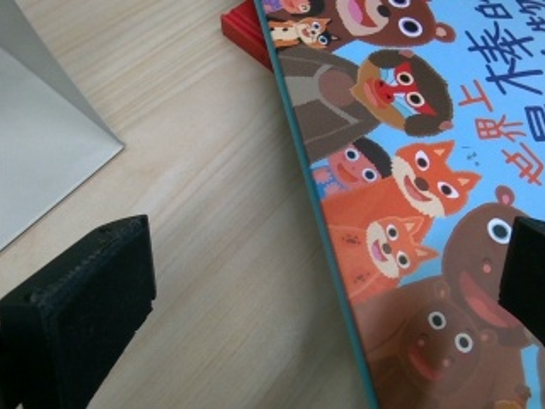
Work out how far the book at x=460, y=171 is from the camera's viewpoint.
13.0 cm
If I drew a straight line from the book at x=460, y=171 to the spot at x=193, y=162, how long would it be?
11.0 cm
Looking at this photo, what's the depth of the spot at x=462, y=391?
8.9 cm
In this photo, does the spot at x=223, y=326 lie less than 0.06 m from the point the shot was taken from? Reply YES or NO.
NO
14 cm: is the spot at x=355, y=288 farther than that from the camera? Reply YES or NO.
NO
